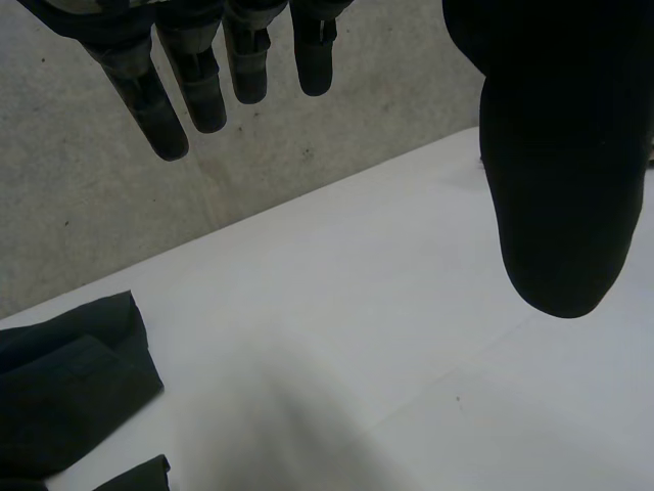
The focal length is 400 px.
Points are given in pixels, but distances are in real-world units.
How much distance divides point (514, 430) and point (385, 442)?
0.074m

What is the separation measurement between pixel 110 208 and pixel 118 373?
40.9 cm

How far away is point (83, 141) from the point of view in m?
0.591

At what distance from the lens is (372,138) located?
0.832 m

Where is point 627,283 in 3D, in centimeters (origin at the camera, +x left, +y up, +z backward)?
(-23.7, -2.8, -31.4)

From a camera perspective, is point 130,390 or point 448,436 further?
point 130,390

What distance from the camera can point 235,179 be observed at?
0.717m

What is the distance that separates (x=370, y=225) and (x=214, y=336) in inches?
10.03

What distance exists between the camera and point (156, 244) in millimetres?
679

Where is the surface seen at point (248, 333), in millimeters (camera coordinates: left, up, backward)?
(74, -80, -378)

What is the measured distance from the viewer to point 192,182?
26.87 inches

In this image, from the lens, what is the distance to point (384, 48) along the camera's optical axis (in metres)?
0.794

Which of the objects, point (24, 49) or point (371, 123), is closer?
point (24, 49)

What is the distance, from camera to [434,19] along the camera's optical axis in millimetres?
834

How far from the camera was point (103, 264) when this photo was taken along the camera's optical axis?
647 mm

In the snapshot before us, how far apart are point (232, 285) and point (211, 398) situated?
18.8cm

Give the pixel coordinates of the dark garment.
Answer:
[62,385]

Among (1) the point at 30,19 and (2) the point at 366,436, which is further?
(1) the point at 30,19
